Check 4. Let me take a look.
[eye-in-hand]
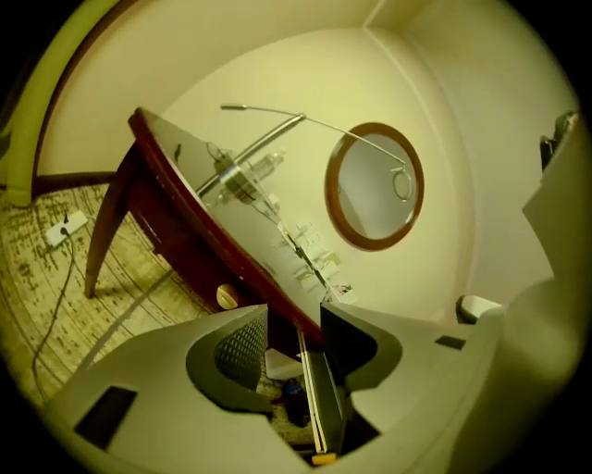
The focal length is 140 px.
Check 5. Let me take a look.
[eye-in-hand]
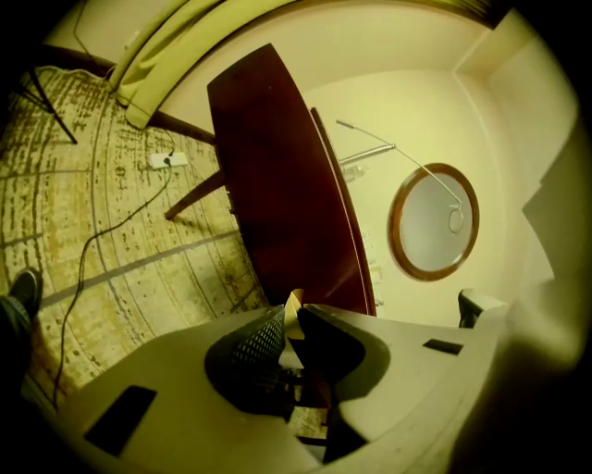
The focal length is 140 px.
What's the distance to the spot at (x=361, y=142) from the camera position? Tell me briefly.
Its depth is about 0.714 m.
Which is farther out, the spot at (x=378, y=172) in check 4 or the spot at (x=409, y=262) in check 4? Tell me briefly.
The farther one is the spot at (x=409, y=262) in check 4.
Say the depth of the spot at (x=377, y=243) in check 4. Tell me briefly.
It's 0.849 m away.
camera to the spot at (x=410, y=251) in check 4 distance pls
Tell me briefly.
0.931 m or so.
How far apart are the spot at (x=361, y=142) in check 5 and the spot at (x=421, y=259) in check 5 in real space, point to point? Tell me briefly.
Approximately 0.861 m.
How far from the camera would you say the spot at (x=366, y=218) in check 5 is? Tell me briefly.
About 0.800 m from the camera.
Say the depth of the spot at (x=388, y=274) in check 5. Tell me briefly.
Looks like 0.822 m.
